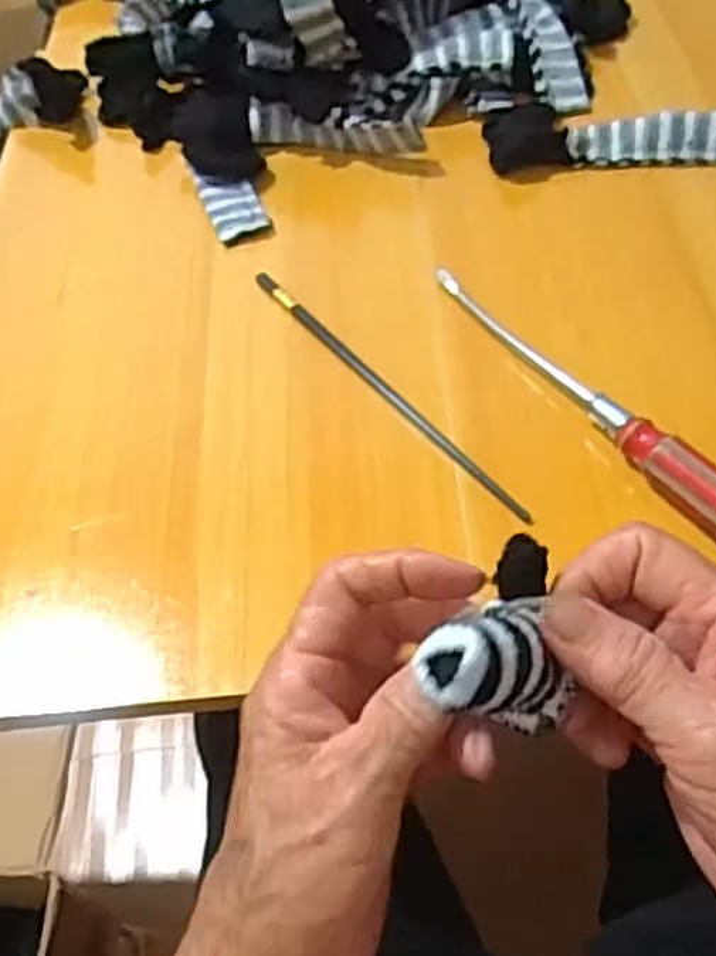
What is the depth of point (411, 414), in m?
0.495
